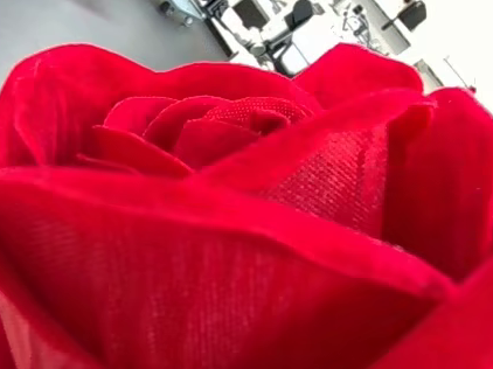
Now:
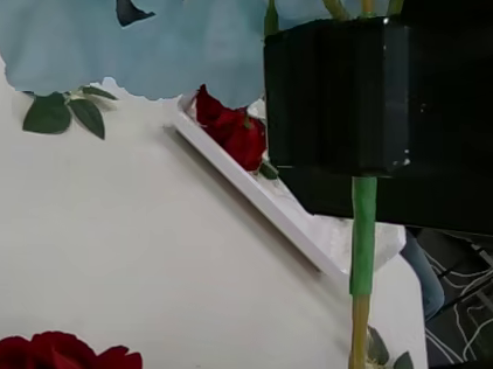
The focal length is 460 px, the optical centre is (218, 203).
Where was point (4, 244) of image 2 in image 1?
out of view
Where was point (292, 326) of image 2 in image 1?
out of view
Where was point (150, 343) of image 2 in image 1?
out of view
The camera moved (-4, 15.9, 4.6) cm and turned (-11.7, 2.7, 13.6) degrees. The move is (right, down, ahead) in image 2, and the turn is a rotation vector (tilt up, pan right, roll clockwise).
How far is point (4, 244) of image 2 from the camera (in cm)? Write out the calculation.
Same point in image 1: out of view, so can't triangulate
Depth by eye ~ 33.6 cm
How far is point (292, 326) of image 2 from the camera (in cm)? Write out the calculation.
Same point in image 1: out of view, so can't triangulate
Depth by eye ~ 51.5 cm
